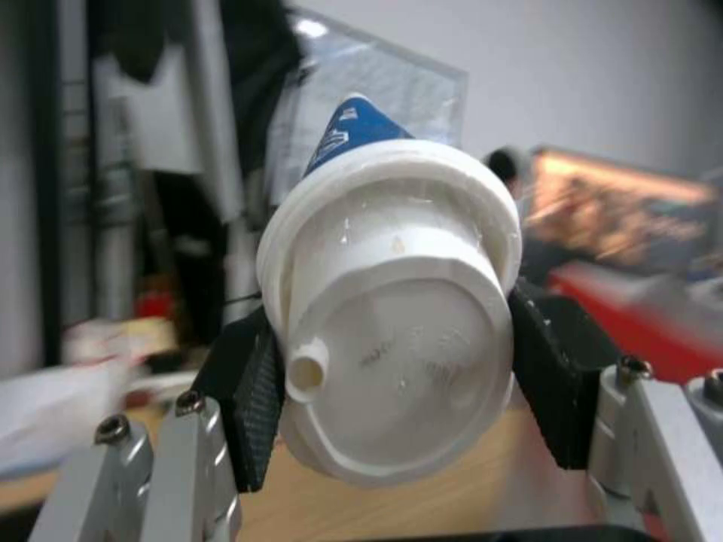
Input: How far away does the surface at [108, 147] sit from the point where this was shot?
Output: 39.2 centimetres
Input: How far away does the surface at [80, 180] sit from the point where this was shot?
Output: 35.7 centimetres
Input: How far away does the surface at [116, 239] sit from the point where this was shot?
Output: 41.9 centimetres
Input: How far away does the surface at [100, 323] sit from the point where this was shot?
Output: 39.6 centimetres
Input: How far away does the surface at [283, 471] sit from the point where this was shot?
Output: 39.6 centimetres
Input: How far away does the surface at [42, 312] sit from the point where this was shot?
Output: 35.0 centimetres
